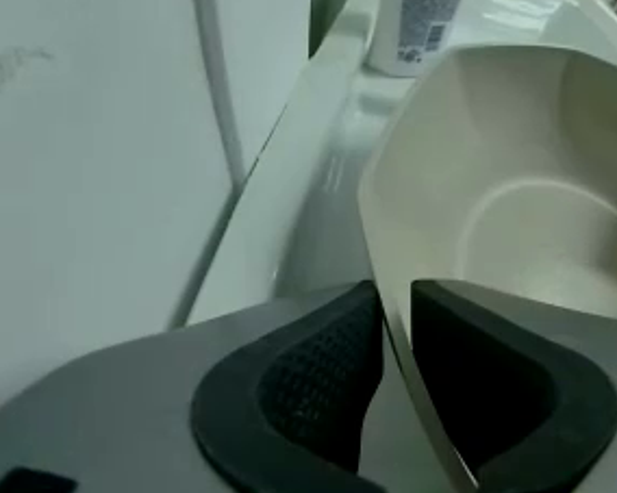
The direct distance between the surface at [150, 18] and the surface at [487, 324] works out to 115 millimeters.
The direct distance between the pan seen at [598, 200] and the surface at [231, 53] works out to 266 millimeters.
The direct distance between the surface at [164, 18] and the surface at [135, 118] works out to 28 millimeters.
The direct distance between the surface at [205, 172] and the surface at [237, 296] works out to 48 millimeters.
